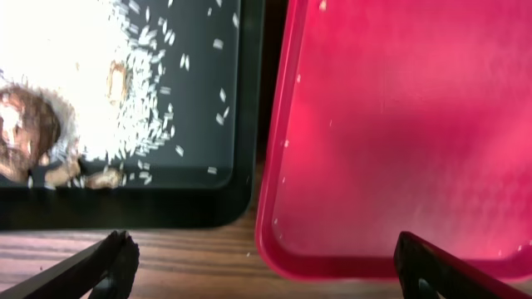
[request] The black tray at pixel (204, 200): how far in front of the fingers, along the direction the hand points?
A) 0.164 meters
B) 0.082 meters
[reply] B
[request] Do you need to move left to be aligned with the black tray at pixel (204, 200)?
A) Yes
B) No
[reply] A
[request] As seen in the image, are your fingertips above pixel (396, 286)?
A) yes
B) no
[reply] A
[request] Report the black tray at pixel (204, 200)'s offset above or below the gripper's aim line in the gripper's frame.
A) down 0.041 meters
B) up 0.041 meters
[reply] A
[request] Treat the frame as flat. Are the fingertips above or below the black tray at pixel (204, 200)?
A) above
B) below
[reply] B
